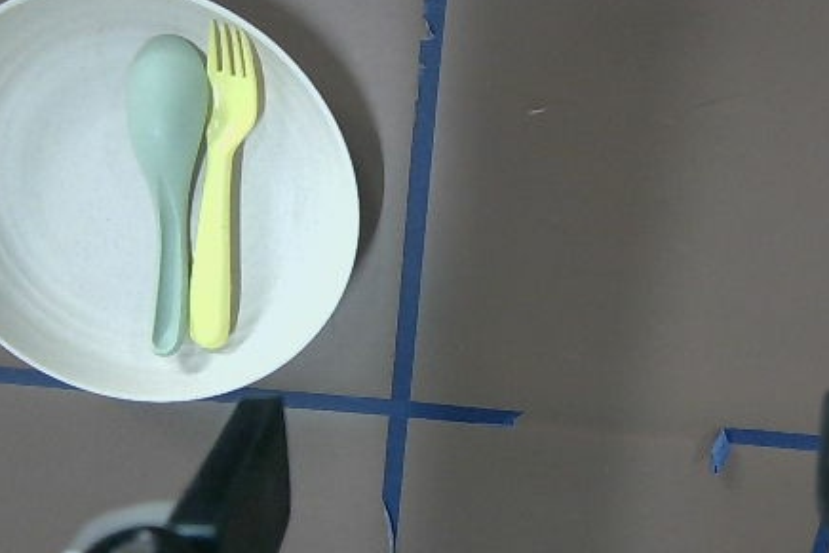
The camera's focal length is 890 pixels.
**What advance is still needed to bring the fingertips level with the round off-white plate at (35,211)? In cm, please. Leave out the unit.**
25.7

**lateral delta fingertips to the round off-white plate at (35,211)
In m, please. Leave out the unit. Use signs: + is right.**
-0.231

